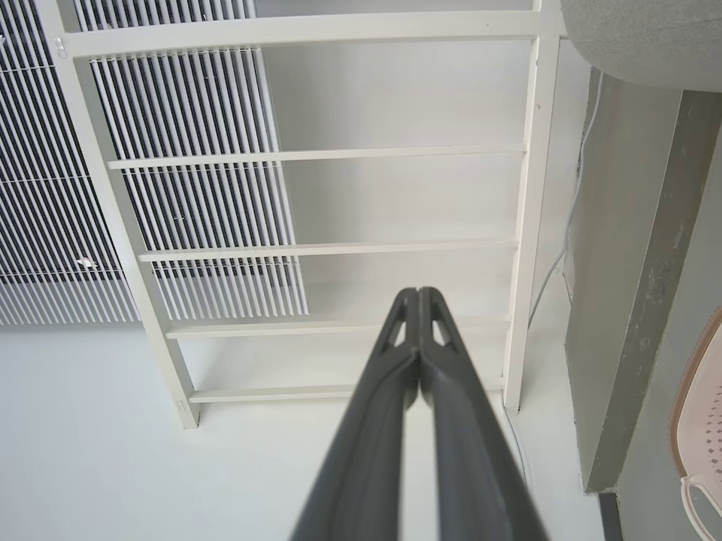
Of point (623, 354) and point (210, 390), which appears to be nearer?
point (623, 354)

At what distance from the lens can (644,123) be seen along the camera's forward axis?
56.5cm

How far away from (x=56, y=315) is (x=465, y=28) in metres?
1.365

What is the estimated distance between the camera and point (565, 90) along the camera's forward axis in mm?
787

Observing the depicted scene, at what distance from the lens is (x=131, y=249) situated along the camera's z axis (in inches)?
33.01

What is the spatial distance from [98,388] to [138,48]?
91.5 centimetres

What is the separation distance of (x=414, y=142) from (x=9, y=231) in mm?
1124

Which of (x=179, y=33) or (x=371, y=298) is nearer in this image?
(x=179, y=33)

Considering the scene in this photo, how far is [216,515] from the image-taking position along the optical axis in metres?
0.944

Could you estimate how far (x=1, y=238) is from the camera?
1.091 m

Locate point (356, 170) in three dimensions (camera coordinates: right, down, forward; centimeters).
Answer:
(-0.9, -26.2, 96.5)

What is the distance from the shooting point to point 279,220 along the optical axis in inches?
34.18

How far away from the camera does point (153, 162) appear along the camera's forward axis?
804 millimetres

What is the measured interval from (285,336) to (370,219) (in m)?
0.405

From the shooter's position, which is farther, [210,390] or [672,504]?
[210,390]

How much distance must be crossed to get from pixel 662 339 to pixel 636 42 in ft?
2.043

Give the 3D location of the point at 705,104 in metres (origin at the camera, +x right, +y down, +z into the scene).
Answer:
(0.503, -0.246, 0.466)

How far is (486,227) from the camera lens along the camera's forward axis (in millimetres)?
988

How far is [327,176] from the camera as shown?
38.56 inches

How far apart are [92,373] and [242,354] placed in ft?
1.486

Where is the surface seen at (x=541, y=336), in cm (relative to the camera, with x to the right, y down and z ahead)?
(49.9, 18.5, 96.8)
